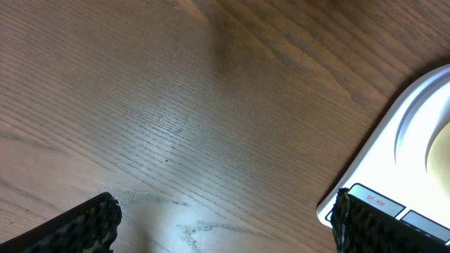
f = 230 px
* **L/R of the scale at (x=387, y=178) w.r.t. gripper:** Right
